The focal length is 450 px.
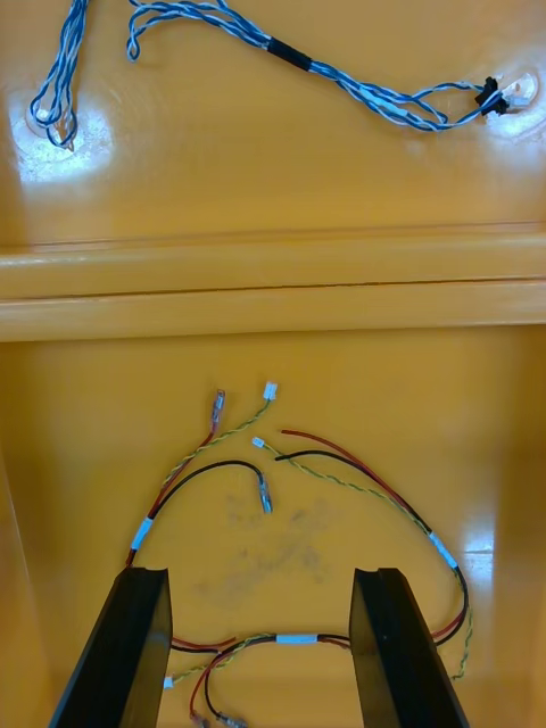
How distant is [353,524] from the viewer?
24.5 centimetres

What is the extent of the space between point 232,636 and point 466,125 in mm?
299

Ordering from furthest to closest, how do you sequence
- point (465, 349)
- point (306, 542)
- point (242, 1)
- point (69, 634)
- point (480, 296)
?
point (69, 634) > point (306, 542) > point (465, 349) > point (242, 1) > point (480, 296)

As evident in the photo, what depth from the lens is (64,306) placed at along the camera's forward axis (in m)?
0.157

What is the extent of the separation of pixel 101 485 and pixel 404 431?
0.543 ft

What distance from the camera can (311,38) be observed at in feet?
0.612

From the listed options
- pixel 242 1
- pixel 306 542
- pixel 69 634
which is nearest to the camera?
pixel 242 1

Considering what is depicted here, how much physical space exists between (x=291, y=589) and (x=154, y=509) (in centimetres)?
9.3

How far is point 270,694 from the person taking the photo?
0.914ft

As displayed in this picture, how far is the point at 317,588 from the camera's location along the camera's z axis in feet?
0.844

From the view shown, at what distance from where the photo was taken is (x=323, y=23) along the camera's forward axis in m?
0.185

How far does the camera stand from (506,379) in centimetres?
22.2

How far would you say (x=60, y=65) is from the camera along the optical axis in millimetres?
190

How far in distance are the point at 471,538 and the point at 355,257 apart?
183mm

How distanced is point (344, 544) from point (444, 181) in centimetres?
19.2

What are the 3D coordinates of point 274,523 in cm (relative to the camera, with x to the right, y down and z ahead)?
(0.6, 8.8, 24.7)

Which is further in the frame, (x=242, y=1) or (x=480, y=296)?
(x=242, y=1)

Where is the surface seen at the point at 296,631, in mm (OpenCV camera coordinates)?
(20, 160, 266)

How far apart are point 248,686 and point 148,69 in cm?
34.3

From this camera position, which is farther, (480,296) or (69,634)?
(69,634)

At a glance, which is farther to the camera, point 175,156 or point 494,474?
point 494,474

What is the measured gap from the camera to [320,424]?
232 millimetres

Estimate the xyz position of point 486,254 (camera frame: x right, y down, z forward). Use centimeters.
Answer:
(7.4, -3.6, 14.8)
